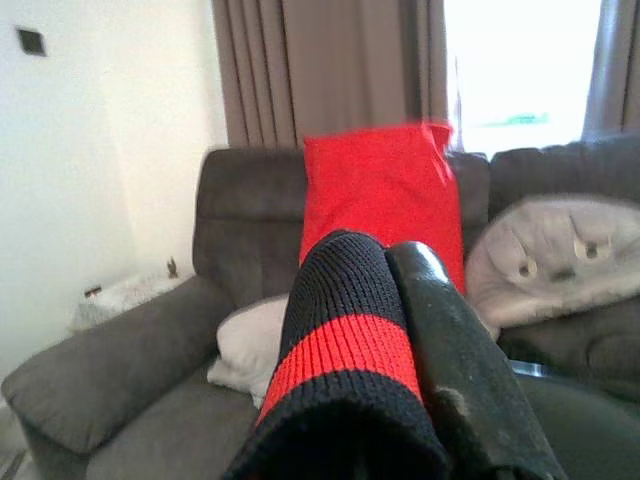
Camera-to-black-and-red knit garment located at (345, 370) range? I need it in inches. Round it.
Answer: 3
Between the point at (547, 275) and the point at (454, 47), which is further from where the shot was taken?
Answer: point at (454, 47)
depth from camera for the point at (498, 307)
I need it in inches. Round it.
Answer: 34
